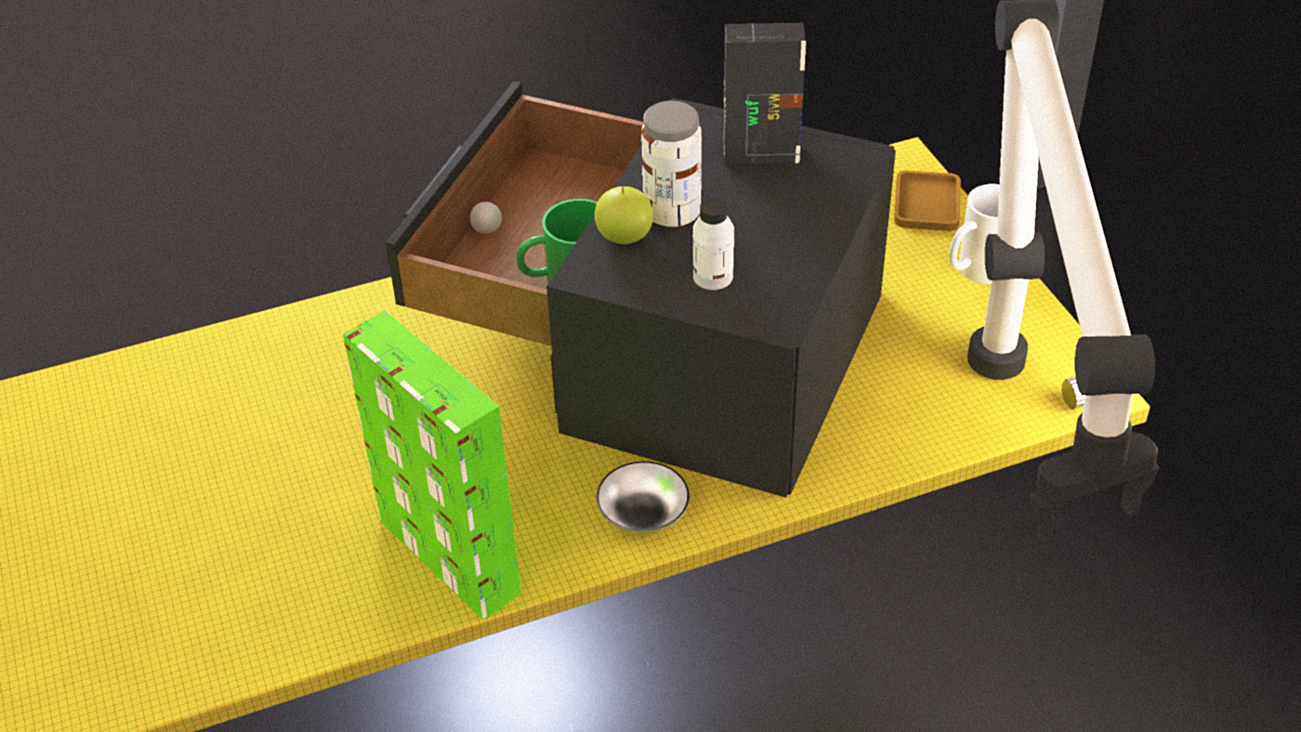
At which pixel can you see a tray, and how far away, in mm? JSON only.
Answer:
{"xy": [927, 201], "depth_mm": 2347}

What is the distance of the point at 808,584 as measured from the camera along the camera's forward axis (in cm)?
279.9

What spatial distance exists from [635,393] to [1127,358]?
2.006ft

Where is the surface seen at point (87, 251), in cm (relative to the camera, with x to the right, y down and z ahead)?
(-115.3, -23.5, 345.2)

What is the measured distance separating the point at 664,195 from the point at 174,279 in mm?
1766

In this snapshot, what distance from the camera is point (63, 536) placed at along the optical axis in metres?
1.943

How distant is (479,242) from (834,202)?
0.451m

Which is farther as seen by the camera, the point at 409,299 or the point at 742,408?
the point at 409,299

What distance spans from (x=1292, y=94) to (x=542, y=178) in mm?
2250

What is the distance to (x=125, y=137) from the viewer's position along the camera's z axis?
3.730 meters

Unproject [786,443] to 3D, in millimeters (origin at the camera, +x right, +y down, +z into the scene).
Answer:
(154, 88, 1901)

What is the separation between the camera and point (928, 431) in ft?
6.679

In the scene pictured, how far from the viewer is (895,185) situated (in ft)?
7.804

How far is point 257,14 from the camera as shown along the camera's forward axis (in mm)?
4080

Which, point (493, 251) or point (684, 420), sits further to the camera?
point (493, 251)

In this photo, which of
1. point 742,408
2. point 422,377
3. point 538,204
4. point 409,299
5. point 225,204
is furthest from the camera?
point 225,204

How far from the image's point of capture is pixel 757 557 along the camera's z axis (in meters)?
2.842

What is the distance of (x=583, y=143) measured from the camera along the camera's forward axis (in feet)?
7.232
